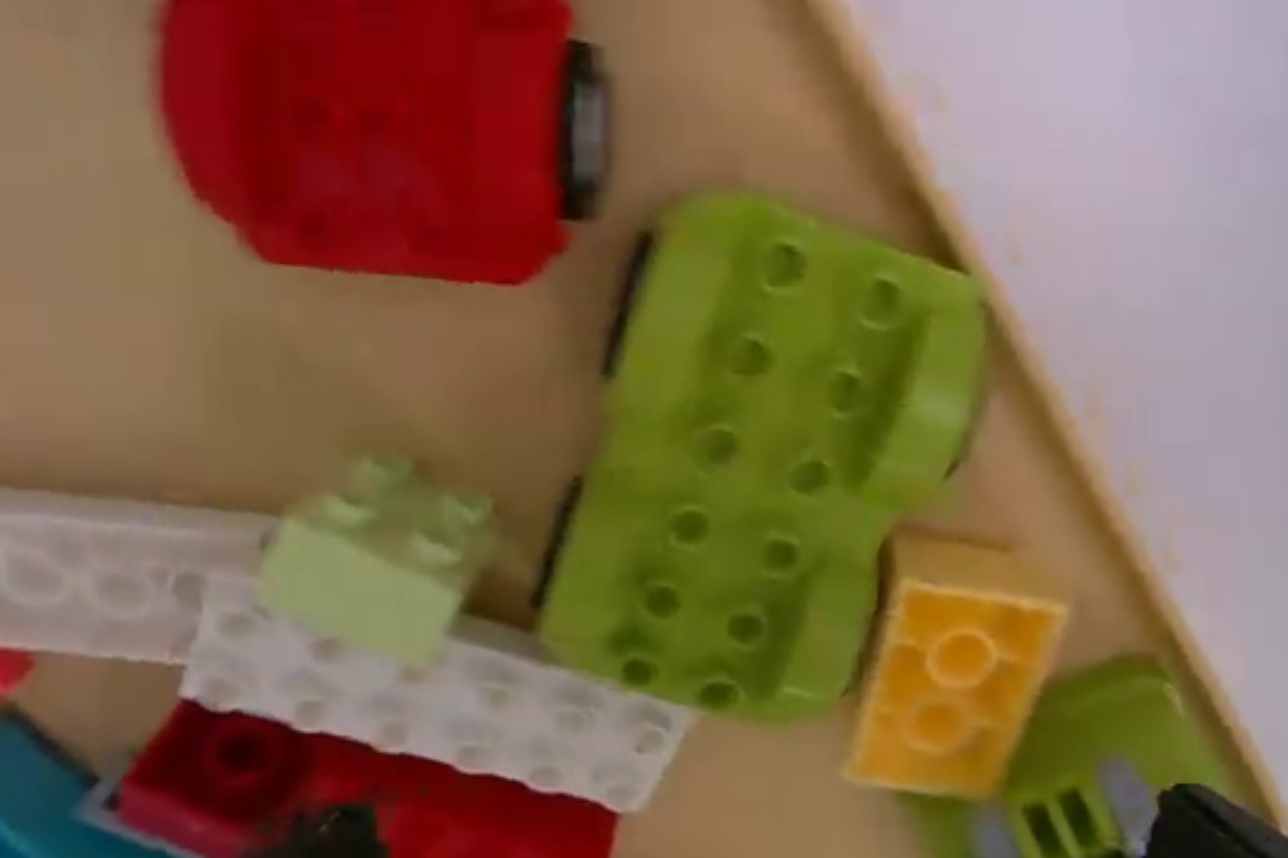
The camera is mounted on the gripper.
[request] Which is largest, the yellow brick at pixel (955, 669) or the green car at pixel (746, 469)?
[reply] green car
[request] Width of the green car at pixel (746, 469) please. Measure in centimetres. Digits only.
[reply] 5.3
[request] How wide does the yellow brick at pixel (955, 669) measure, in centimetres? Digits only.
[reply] 3.3
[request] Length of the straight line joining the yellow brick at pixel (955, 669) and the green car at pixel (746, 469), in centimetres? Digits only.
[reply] 5.8
